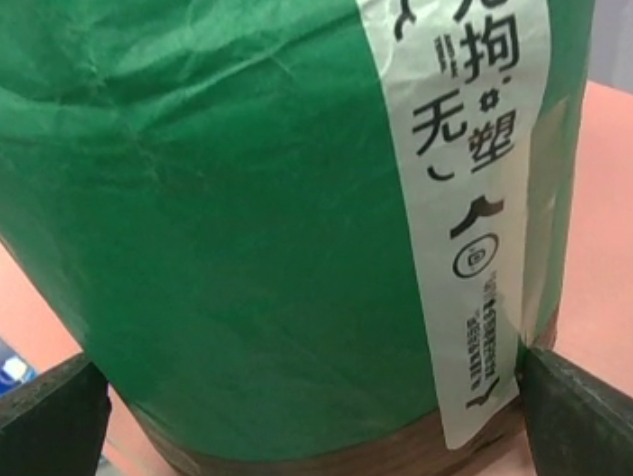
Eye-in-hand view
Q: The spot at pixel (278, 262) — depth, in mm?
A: around 89 mm
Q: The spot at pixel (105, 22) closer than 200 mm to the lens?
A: yep
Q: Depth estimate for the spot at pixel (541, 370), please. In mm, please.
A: around 133 mm
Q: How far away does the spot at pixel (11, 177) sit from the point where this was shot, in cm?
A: around 8.3 cm
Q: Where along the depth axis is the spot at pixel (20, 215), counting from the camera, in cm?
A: around 8.9 cm
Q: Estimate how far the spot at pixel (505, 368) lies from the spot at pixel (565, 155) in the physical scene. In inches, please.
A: around 1.7 in
